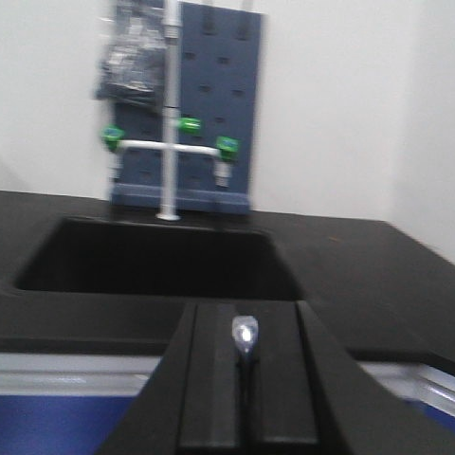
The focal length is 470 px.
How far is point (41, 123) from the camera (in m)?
1.27
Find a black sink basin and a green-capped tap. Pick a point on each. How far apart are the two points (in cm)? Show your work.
Black sink basin: at (90, 255), depth ≈ 114.3 cm
Green-capped tap: at (111, 135), depth ≈ 96.6 cm
Gap in the image plane ≈ 28.3 cm
Depth gap = 114.3 - 96.6 = 17.7 cm
Total distance = √(gap in the image plane² + depth gap²) = √(28.3² + 17.7²) = 33.4 cm
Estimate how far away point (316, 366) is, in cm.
9.0
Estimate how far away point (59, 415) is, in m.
0.67
